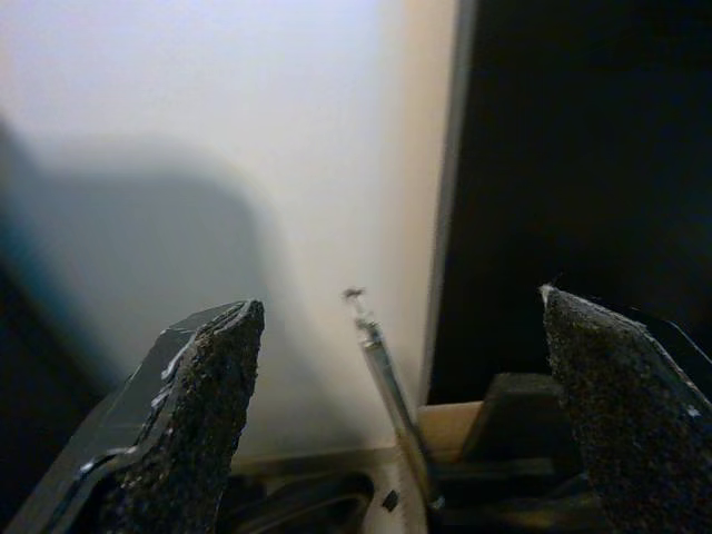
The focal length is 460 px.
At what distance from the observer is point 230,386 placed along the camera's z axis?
0.290 ft

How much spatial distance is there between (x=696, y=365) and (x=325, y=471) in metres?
0.88

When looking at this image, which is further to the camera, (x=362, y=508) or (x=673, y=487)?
(x=362, y=508)

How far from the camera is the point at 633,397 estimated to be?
0.07 metres

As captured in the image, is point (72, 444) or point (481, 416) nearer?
point (72, 444)

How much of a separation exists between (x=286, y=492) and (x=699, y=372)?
849 mm

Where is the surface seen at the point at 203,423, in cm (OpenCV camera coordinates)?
(-2.5, 2.5, 7.5)

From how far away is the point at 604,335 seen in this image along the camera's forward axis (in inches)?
3.19

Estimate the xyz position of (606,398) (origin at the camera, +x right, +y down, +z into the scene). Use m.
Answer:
(0.046, 0.023, 0.081)

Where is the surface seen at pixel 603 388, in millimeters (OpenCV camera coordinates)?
(46, 21, 82)

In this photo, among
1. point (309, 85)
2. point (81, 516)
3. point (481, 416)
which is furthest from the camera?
point (481, 416)

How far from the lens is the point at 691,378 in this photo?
0.07 m

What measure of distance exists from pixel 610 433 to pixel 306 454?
33.66 inches

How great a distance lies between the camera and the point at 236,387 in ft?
0.30

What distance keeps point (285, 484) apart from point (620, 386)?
2.824 ft

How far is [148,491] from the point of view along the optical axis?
6.0cm

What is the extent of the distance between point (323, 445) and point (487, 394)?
0.48 metres

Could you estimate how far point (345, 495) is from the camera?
0.80 m

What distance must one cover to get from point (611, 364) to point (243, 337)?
0.07 m

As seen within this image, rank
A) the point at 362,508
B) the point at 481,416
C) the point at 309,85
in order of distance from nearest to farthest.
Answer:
the point at 309,85 → the point at 481,416 → the point at 362,508

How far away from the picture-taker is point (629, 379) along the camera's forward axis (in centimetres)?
7.4

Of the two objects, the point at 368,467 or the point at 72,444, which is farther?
the point at 368,467

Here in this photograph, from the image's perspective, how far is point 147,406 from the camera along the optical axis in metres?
0.07
